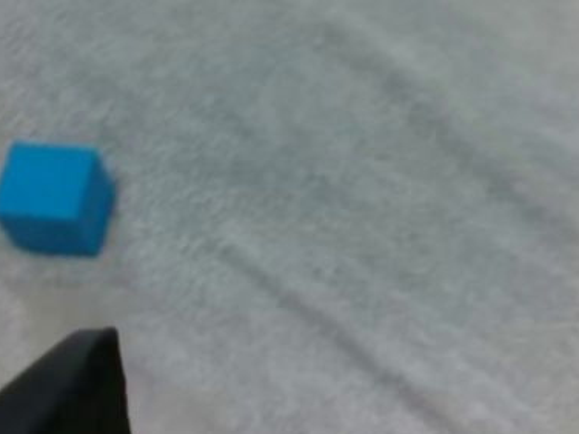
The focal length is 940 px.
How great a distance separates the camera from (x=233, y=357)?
440 mm

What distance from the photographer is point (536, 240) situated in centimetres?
45.7

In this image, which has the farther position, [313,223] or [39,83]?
[39,83]

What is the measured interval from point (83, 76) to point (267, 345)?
0.616 ft

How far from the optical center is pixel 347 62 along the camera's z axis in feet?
1.684

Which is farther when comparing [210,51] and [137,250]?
[210,51]

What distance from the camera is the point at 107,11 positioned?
0.539m

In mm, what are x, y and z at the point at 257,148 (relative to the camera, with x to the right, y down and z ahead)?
(-17, -36, 491)

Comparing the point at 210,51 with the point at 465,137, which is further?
the point at 210,51

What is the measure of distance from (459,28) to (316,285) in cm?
17.4

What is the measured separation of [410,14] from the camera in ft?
1.723

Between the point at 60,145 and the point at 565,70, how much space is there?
0.896 feet

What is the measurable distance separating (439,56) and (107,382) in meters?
0.432

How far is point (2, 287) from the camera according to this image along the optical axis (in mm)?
465

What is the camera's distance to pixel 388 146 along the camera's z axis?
48.7 centimetres

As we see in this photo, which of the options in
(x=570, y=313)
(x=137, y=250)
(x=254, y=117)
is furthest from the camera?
(x=254, y=117)

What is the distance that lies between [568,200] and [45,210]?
253 millimetres

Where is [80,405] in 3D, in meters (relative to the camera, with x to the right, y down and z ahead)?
(-0.021, 0.019, 0.097)

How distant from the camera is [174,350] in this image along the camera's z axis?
1.458ft

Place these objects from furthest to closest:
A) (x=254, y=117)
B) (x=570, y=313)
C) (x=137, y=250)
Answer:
(x=254, y=117)
(x=137, y=250)
(x=570, y=313)

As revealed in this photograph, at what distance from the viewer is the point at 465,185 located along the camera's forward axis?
0.474m

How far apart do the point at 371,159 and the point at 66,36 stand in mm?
188

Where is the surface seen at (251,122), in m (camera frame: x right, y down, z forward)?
(-0.020, -0.051, 0.499)
